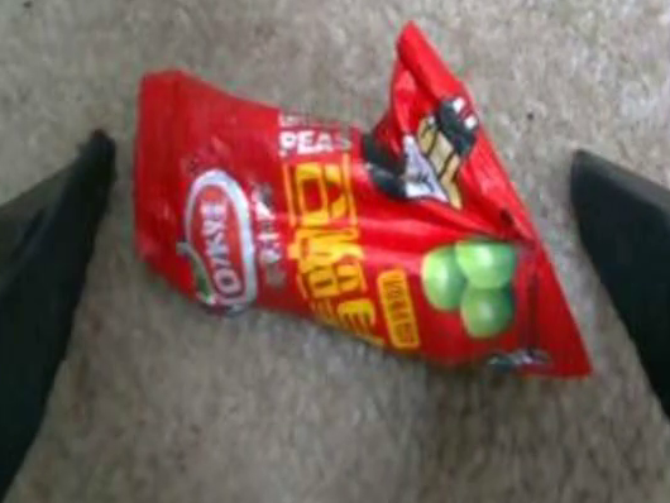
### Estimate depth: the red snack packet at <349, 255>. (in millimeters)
102 millimeters

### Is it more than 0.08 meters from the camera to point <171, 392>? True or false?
true

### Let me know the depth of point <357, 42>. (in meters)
0.133 meters

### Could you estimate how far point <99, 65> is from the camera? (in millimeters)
125 millimeters

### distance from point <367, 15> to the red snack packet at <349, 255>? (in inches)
2.0 inches

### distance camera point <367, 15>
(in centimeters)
13.5 centimeters

